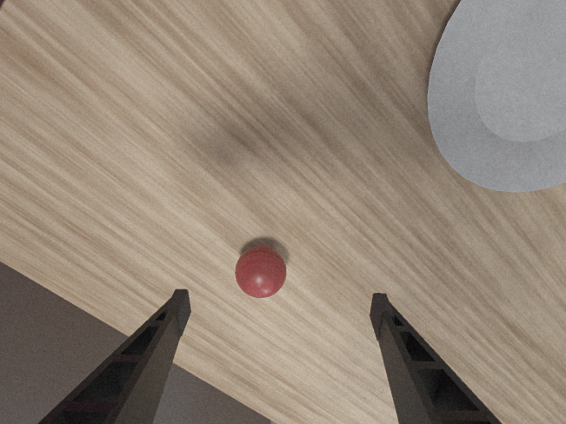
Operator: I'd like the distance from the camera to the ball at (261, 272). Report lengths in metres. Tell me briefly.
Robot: I'd estimate 0.257m.
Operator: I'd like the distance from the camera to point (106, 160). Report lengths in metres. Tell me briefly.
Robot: I'd estimate 0.257m.
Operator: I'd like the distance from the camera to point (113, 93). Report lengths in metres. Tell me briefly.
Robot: I'd estimate 0.236m.
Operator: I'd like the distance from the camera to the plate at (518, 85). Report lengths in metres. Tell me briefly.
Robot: I'd estimate 0.232m.
